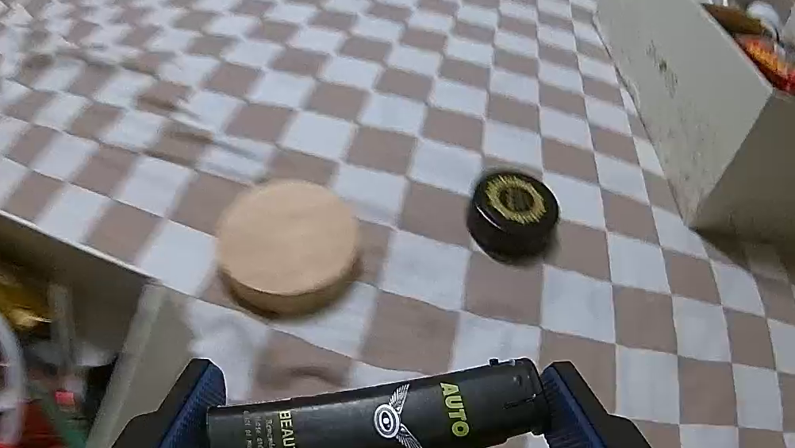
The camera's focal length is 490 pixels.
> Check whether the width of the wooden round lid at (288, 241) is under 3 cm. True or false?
False
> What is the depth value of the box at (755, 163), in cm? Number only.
23.6
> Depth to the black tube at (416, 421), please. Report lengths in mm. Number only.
95
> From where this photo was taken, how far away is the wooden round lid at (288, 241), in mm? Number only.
239
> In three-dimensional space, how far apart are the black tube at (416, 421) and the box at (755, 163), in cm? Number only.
27.7
